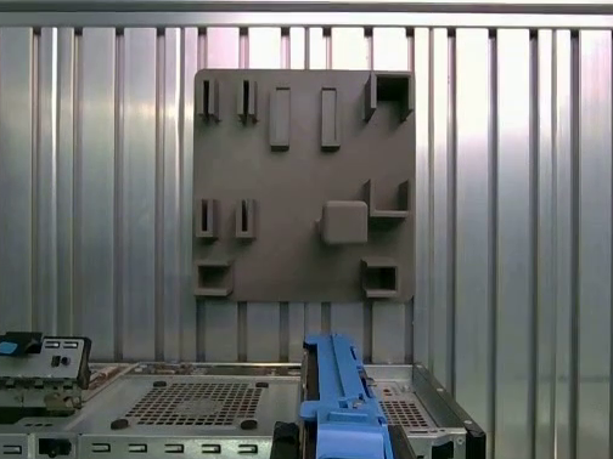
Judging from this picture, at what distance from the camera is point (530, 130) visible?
1.514ft

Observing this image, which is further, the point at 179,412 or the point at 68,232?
the point at 68,232

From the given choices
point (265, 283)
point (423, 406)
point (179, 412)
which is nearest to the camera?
point (179, 412)

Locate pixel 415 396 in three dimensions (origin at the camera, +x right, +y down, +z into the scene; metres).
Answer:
(0.092, 0.141, 0.399)

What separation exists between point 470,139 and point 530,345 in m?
0.207

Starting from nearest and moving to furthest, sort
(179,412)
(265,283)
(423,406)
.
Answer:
(179,412) < (423,406) < (265,283)

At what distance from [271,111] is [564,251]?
0.309 m

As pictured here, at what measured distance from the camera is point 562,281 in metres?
0.457

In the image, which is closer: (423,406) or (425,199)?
(423,406)

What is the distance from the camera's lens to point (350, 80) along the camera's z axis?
452mm

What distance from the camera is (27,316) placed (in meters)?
0.457

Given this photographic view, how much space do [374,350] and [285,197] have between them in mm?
167

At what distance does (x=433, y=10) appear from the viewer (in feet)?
1.542

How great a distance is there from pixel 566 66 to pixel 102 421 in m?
0.500

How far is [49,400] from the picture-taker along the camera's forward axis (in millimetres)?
328

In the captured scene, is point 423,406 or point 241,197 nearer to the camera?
point 423,406

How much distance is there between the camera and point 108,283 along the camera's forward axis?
0.457 meters

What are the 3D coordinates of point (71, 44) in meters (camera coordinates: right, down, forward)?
(-0.224, -0.177, 0.461)

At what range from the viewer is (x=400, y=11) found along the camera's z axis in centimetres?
46.8

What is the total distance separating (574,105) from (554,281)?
172 millimetres

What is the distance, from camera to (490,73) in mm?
463

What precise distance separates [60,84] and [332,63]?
10.25 inches

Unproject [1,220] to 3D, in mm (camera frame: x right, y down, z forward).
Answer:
(-291, -9, 458)
